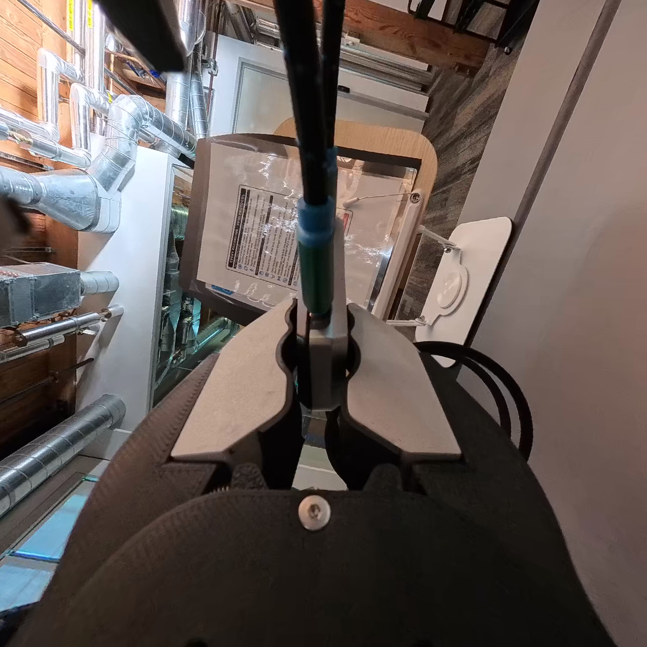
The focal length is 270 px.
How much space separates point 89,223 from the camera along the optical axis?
2.217m

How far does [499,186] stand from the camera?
400 mm

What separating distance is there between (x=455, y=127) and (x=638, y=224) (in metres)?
3.026

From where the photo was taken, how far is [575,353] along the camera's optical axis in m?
0.234

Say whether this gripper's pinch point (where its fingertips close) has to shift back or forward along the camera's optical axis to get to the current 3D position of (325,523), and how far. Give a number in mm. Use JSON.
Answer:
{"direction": "back", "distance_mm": 94}

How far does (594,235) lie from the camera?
243 millimetres

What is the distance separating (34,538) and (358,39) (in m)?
4.954

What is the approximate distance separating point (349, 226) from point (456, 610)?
0.372 m

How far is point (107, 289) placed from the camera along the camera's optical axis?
254.2 centimetres

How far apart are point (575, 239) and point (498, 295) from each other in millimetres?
98

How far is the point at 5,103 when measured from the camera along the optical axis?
2005mm

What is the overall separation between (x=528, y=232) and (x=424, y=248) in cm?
239.8

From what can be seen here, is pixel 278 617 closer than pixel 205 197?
Yes

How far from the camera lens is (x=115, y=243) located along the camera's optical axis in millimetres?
2552

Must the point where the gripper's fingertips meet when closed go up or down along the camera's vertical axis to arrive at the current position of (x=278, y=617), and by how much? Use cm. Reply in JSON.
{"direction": "down", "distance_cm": 4.9}

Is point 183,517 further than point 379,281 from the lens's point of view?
No

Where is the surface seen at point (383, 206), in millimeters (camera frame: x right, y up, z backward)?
(77, 150, -348)

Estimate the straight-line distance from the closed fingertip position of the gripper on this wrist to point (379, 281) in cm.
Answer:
23.9

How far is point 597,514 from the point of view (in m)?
0.192

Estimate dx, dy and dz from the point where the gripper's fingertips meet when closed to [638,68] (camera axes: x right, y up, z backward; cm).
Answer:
(28.1, 21.9, -9.7)

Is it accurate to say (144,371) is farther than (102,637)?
Yes

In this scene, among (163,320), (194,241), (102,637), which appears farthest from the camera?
(163,320)

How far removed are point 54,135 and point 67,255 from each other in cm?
106.0

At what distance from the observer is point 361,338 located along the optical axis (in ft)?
0.337

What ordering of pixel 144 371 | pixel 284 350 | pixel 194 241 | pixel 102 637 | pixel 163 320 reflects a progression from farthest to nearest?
pixel 163 320 > pixel 144 371 > pixel 194 241 > pixel 284 350 > pixel 102 637

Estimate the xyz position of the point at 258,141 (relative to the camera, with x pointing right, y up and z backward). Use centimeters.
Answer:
(-9.1, 25.4, -38.0)

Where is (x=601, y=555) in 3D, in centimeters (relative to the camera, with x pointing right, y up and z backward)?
(18.9, -15.8, -18.5)
